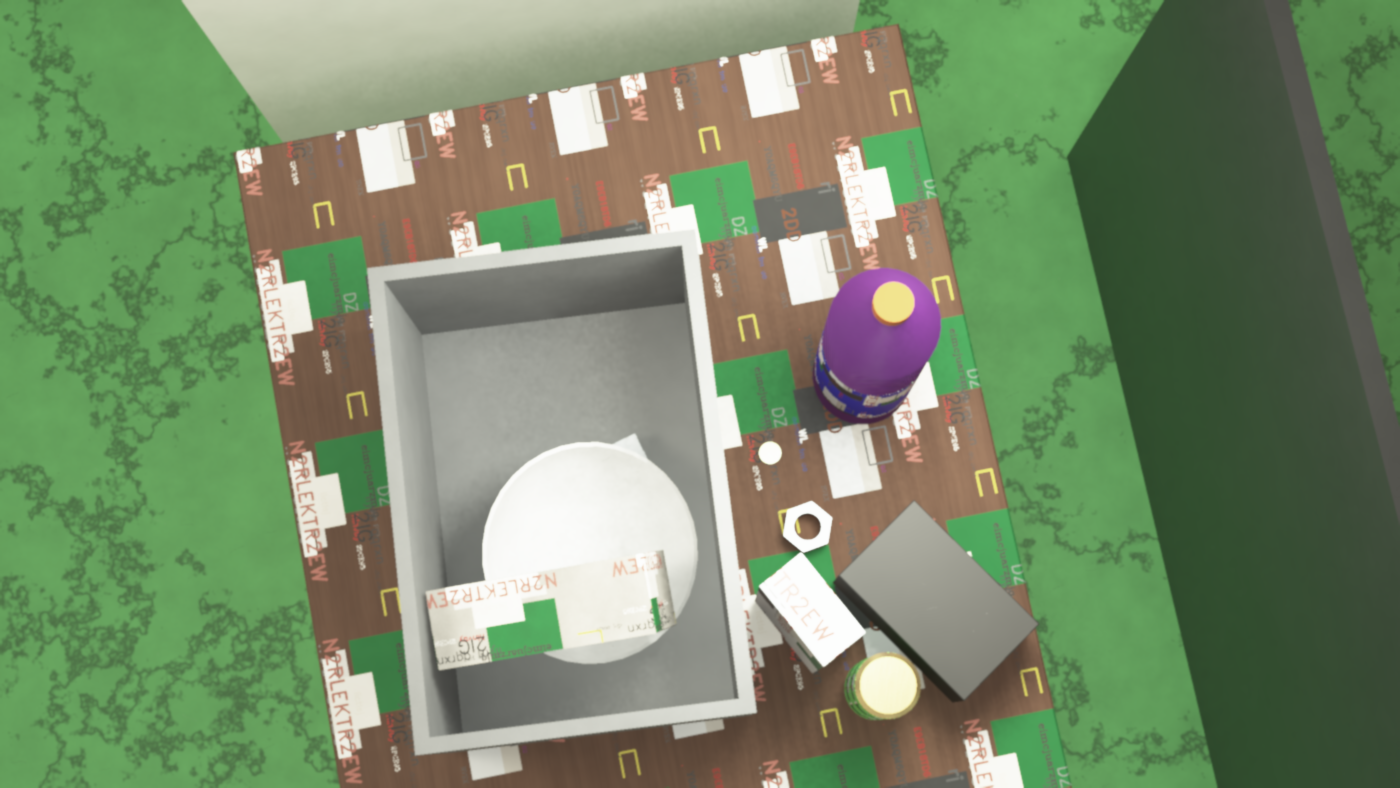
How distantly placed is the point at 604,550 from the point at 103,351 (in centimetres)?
99.3

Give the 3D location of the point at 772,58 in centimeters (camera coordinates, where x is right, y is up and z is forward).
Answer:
(6.6, 30.6, 185.5)

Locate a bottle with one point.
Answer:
[875, 345]

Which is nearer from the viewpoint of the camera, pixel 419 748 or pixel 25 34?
pixel 419 748

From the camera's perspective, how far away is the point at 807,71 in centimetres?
185.3

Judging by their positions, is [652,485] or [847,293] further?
[652,485]

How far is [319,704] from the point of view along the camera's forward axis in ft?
7.907

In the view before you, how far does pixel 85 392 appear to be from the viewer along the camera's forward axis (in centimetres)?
247.3

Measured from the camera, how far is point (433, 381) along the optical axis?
1803 mm

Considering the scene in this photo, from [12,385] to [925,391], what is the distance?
123.6 centimetres

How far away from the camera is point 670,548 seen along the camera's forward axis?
1.751m

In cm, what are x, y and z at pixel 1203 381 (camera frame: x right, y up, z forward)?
(52.3, 1.3, 211.0)

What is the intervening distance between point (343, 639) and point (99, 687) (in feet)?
2.537

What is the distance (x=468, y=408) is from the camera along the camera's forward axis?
179.9cm

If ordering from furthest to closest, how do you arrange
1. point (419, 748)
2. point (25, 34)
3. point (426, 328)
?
point (25, 34)
point (426, 328)
point (419, 748)

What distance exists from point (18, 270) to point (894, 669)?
137.2cm

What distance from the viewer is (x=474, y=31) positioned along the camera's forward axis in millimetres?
2011

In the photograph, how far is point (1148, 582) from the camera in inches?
95.71
